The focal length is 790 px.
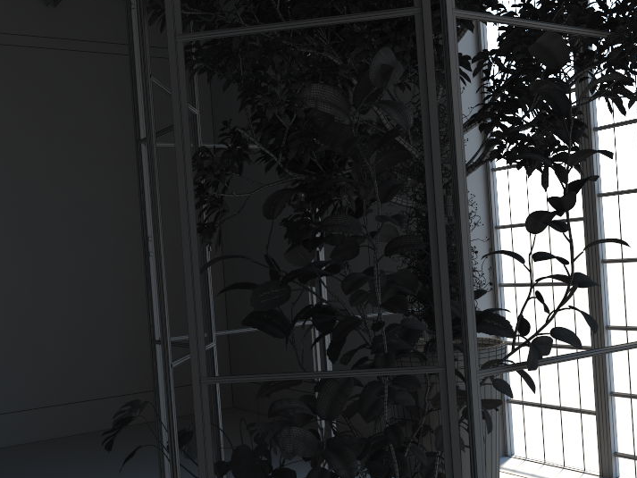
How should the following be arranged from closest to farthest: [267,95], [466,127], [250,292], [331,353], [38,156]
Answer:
[267,95], [331,353], [466,127], [38,156], [250,292]

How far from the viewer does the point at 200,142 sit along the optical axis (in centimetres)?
375

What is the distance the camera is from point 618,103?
3.22 m

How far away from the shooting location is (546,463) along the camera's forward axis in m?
5.56

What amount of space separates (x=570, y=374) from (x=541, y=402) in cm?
33

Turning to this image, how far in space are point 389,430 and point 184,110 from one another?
50.3 inches

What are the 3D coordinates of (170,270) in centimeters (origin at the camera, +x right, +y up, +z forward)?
(-155, -33, 821)

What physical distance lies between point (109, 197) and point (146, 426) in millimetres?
2328

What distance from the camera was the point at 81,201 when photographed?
771 cm

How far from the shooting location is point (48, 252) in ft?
24.6

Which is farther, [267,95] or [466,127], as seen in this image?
[466,127]

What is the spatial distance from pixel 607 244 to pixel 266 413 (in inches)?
160

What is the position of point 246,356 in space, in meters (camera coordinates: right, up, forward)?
(-0.76, -1.24, 8.25)

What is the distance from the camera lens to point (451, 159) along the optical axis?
2.48m

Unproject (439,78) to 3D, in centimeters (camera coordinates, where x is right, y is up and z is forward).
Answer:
(45, 60, 305)

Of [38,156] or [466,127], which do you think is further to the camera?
[38,156]

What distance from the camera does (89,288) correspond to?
7.70 m

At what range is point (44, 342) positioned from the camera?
291 inches

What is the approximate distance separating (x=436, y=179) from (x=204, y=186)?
3.34 ft

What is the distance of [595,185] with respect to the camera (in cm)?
517

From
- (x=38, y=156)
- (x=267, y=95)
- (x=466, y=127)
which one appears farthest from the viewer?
(x=38, y=156)

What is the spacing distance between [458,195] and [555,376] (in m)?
3.44

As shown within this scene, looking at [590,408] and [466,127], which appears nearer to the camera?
[466,127]
